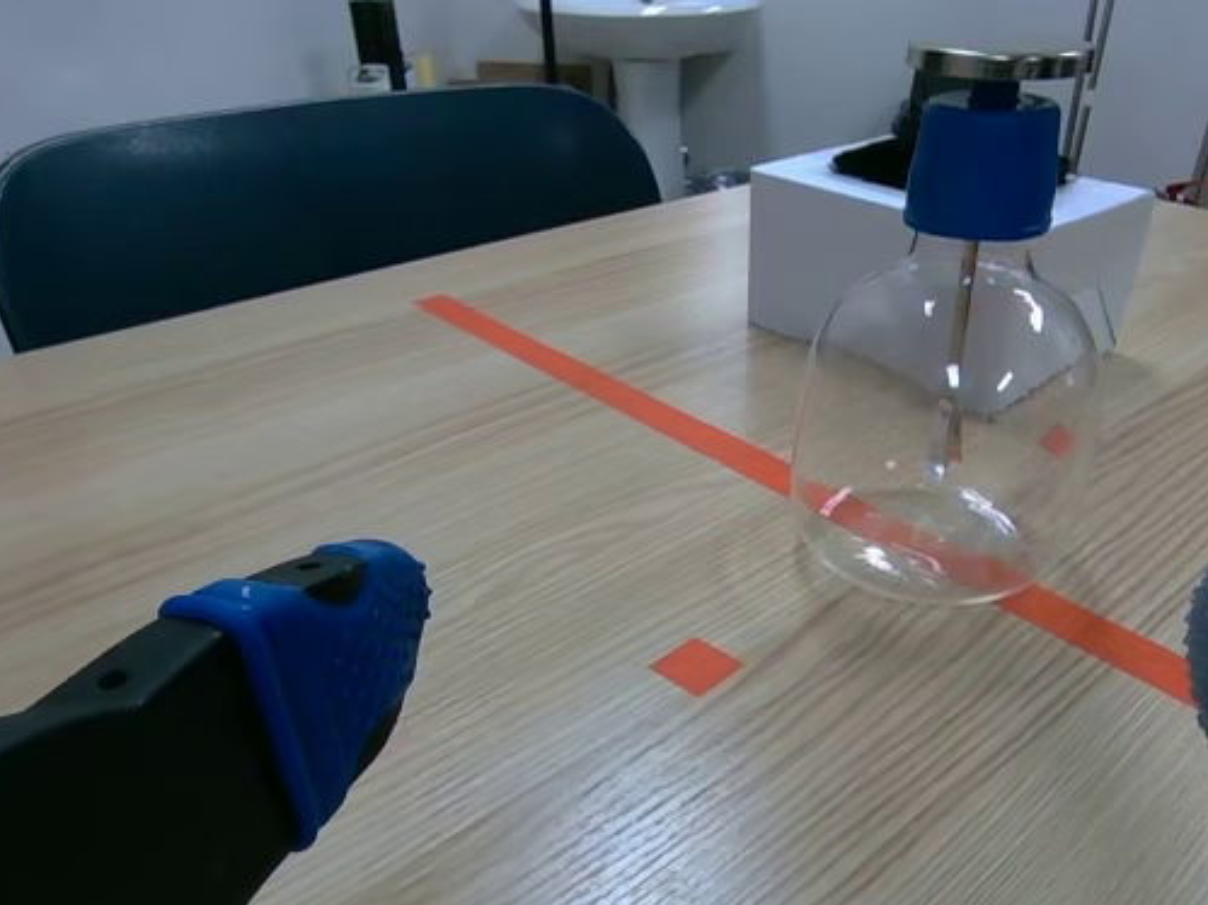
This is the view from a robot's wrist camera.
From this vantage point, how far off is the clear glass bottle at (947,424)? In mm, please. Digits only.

264

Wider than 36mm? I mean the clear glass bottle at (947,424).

Yes

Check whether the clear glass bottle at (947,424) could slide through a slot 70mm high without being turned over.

No

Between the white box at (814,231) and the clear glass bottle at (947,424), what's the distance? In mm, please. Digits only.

220

